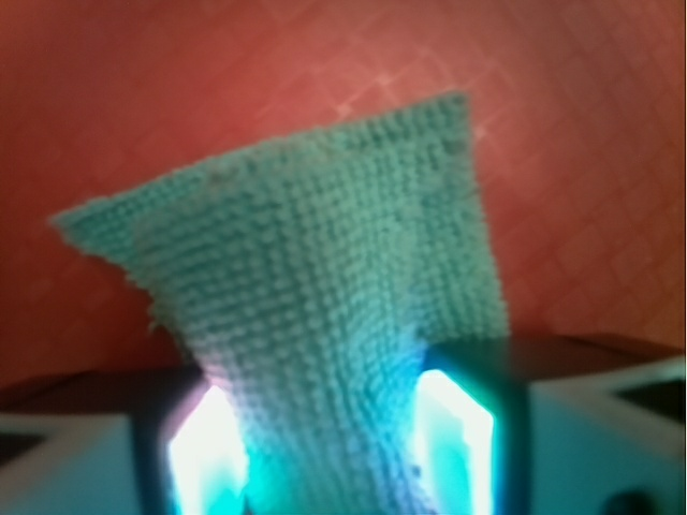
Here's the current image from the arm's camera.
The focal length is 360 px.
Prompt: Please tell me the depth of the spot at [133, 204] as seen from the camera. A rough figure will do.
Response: Roughly 6 cm

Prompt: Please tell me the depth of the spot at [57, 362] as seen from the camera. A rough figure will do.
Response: Roughly 6 cm

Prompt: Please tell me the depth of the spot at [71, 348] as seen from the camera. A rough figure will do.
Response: Roughly 6 cm

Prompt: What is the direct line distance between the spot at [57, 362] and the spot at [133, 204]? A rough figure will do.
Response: Roughly 3 cm

